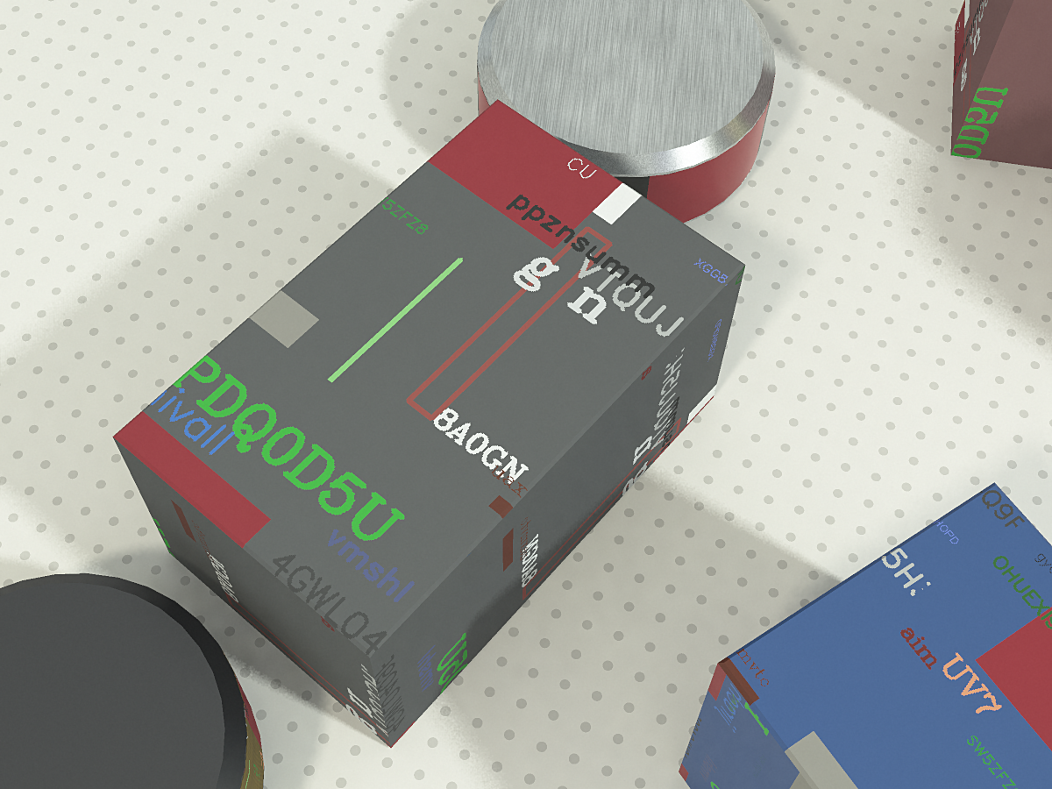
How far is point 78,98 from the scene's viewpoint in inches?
17.72

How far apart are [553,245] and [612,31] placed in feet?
0.333

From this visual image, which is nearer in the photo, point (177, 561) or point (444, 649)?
point (444, 649)

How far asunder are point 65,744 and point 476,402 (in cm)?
11.4

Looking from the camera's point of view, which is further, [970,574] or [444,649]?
[444,649]

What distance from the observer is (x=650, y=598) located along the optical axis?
1.215ft

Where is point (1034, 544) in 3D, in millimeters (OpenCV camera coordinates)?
(102, 30, 295)

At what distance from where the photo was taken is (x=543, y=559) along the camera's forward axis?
35.8cm

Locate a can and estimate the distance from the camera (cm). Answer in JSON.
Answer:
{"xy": [638, 88], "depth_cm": 40.8}

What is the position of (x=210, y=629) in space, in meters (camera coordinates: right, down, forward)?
(-0.078, 0.058, 0.365)

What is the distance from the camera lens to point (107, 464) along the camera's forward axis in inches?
15.26

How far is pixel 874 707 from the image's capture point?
0.911ft

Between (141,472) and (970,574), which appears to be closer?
(970,574)

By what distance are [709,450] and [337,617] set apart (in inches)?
5.14

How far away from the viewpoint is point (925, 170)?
44.0 centimetres

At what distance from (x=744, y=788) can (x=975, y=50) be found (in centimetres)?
23.5

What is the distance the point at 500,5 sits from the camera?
0.426m

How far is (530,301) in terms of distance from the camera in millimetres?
338
